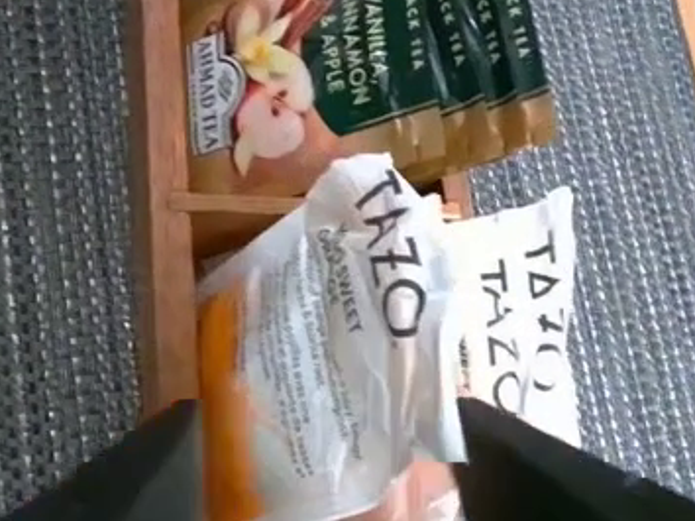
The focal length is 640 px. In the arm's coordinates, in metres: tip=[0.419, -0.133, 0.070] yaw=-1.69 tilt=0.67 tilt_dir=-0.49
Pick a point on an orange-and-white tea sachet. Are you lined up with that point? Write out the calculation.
Orange-and-white tea sachet: pixel (313, 384)
Spot straight below the gripper: (325, 423)
Gap right in the picture ≈ -0.001 m
Gap up in the picture ≈ 0.007 m
Picture right, in the arm's axes = (cos(yaw), sin(yaw)) = (cos(-1.69), sin(-1.69)) = (-0.119, -0.993)
Picture up, in the arm's axes = (-sin(yaw), cos(yaw)) = (0.993, -0.119)
Move = gap right · picture right + gap up · picture up = -0.001 · (-0.119, -0.993) + 0.007 · (0.993, -0.119) = (0.007, 0.000) m
Goal = tip + move = (0.419, -0.133) + (0.007, 0.000) = (0.426, -0.133) m
Distance to move = √(0.007² + 0.000²) = 0.007 m
Lined up (within 0.02 m)? 0.007 < 0.02, so yes
